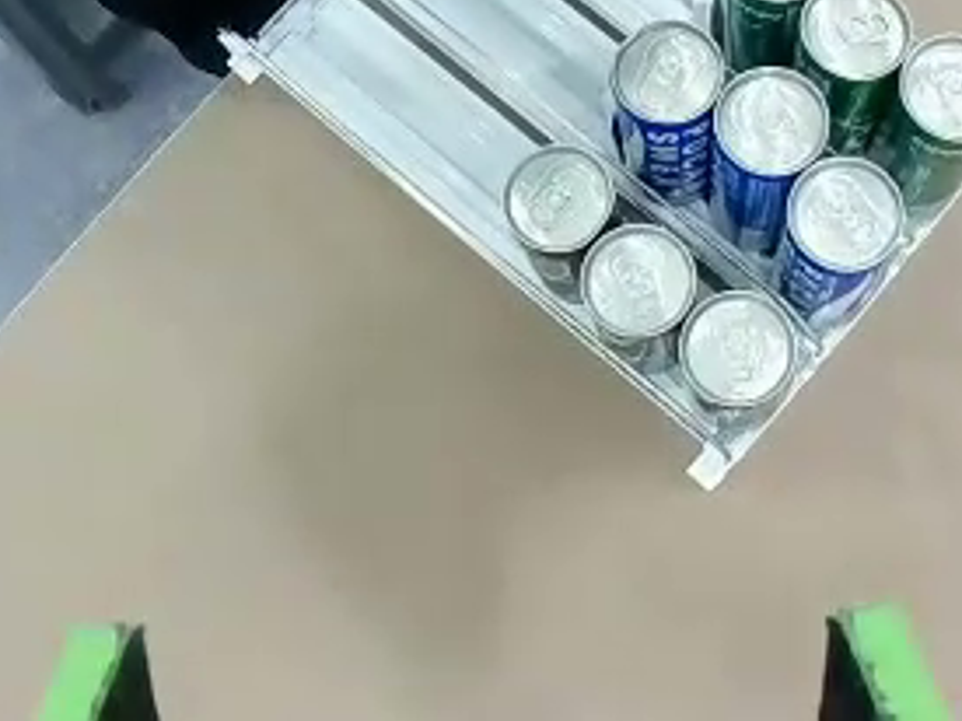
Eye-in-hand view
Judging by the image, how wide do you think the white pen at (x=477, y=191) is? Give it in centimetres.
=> white pen not visible
